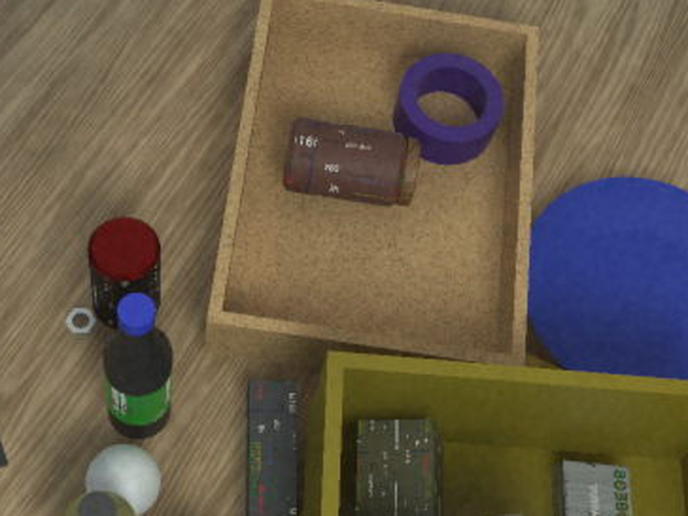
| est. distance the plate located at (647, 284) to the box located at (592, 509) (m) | 0.27 |
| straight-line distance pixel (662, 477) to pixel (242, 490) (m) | 0.41 |
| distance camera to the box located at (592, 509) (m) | 1.22 |
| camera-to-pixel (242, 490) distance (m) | 1.22 |
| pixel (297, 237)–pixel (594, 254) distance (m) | 0.31 |
